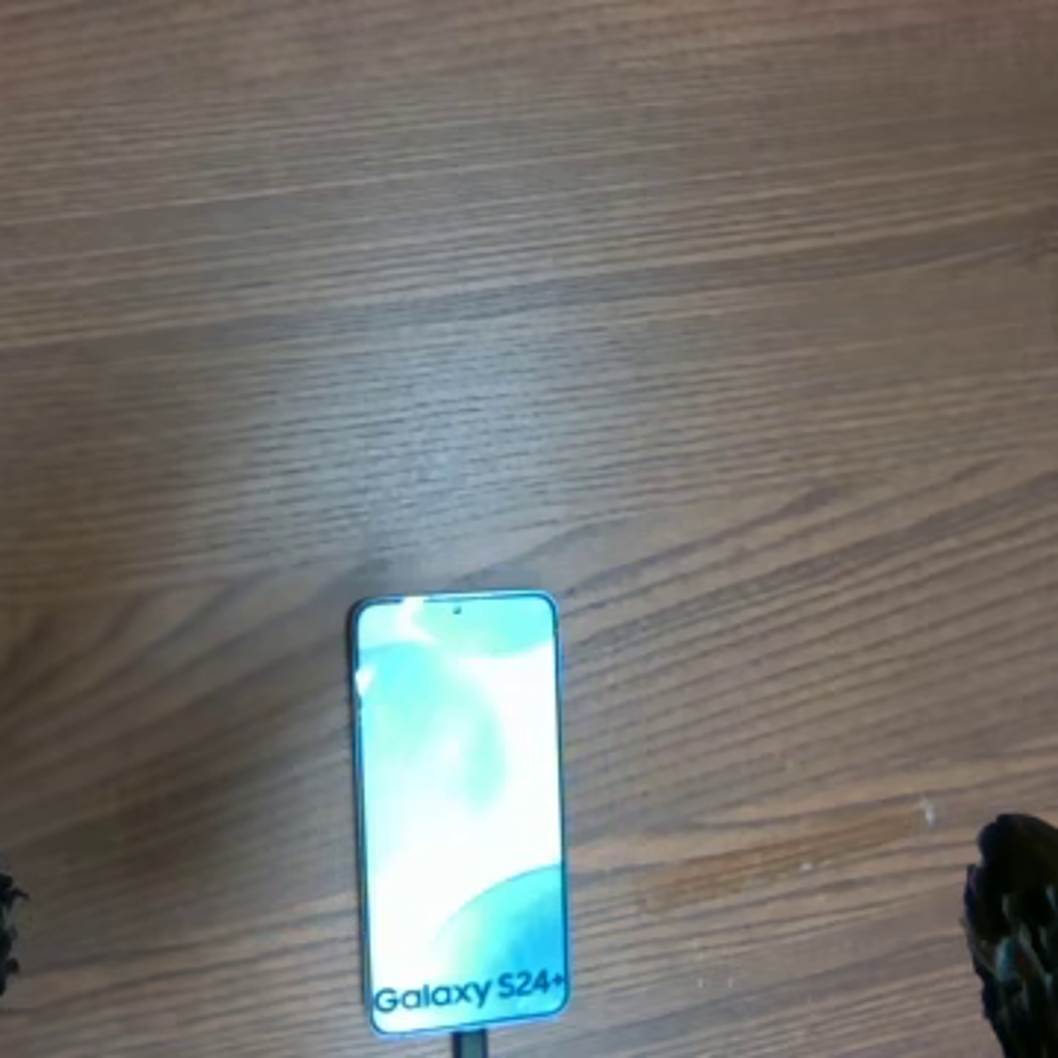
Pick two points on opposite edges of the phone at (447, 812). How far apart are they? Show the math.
Real size ~ 7.4 cm
Endpoints: (360, 816), (563, 807)
Size in pixels = sqrt((563 - 360)**2 + (816 - 807)**2) = 203 px
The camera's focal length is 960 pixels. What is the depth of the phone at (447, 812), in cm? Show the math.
Depth = focal length * real size / size in pixels = 960 * 7.4 / 203 = 35.0 cm
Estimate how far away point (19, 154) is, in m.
0.323
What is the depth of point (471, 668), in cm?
34.3
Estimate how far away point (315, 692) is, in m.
0.342
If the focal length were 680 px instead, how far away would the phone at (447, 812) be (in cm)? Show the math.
Depth = focal length * real size / size in pixels = 680 * 7.4 / 203 = 24.8 cm
